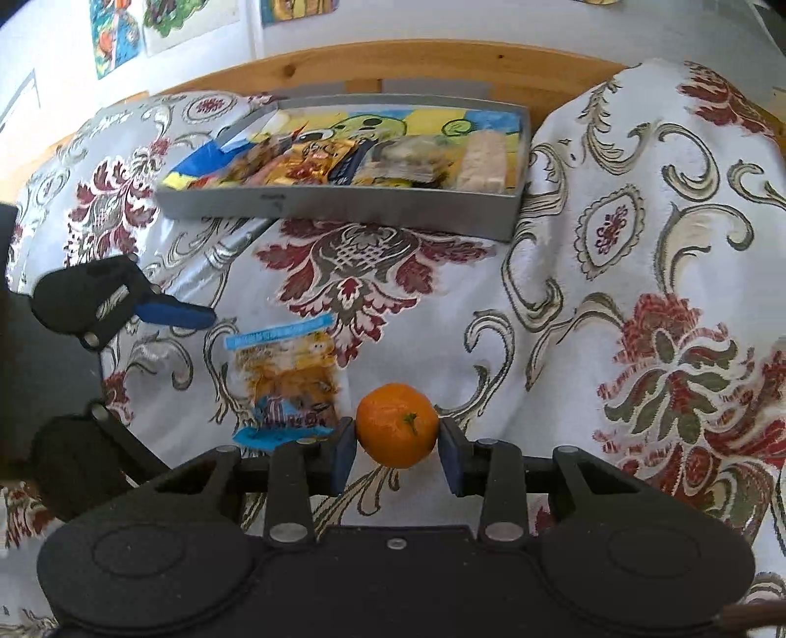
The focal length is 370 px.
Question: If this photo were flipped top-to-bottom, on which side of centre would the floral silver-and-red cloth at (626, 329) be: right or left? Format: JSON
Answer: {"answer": "right"}

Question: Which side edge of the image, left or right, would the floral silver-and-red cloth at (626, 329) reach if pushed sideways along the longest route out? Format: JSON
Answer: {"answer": "left"}

